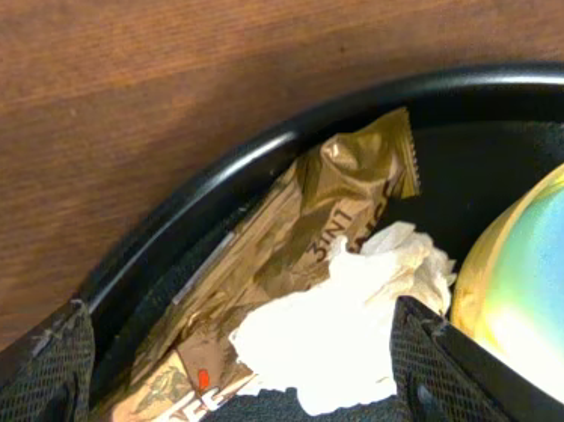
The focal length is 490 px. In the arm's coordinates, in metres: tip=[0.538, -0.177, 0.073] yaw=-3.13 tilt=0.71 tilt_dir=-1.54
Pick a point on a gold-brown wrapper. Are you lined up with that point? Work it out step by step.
Gold-brown wrapper: pixel (323, 204)
Going straight down, the gripper lands at: (246, 310)
Error right in the picture ≈ 0.024 m
Error up in the picture ≈ 0.032 m
Picture right, in the arm's axes = (cos(yaw), sin(yaw)) = (cos(-3.13), sin(-3.13)) = (-1.000, -0.012)
Picture up, in the arm's axes = (-sin(yaw), cos(yaw)) = (0.012, -1.000)
Move = error right * picture right + error up * picture up = 0.024 * (-1.000, -0.012) + 0.032 * (0.012, -1.000) = (-0.024, -0.032) m
Target = tip + move = (0.538, -0.177) + (-0.024, -0.032) = (0.514, -0.209) m
Distance to move = sqrt((-0.024)^2 + (-0.032)^2) = 0.040 m
Lined up (within 0.02 m)? 0.040 >= 0.02, so no
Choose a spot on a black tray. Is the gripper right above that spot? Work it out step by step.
Black tray: pixel (507, 119)
Going straight down, the gripper lands at: (246, 310)
Error right in the picture ≈ 0.096 m
Error up in the picture ≈ 0.067 m
Picture right, in the arm's axes = (cos(yaw), sin(yaw)) = (cos(-3.13), sin(-3.13)) = (-1.000, -0.012)
Picture up, in the arm's axes = (-sin(yaw), cos(yaw)) = (0.012, -1.000)
Move = error right * picture right + error up * picture up = 0.096 * (-1.000, -0.012) + 0.067 * (0.012, -1.000) = (-0.095, -0.068) m
Target = tip + move = (0.538, -0.177) + (-0.095, -0.068) = (0.443, -0.245) m
Distance to move = sqrt((-0.095)^2 + (-0.068)^2) = 0.117 m
Lined up (within 0.02 m)? 0.117 >= 0.02, so no
